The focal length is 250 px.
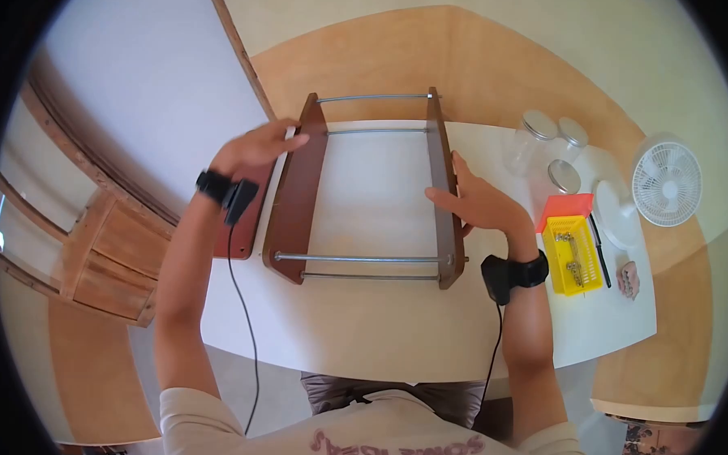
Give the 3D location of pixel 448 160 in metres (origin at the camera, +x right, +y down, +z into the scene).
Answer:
(0.131, -0.104, 0.364)

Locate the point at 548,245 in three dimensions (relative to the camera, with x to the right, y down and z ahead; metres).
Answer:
(0.364, 0.032, 0.394)

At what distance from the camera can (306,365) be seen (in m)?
0.410

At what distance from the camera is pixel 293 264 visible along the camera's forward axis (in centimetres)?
45.7

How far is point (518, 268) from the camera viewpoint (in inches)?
10.56

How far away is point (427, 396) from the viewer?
487 mm

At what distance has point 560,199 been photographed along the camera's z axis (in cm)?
37.8

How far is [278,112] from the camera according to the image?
41.01 inches

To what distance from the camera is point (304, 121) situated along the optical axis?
1.489 feet

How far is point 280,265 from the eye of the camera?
1.441 feet

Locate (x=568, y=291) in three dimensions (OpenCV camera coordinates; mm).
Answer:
(406, 125, 360)

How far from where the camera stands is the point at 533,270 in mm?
258
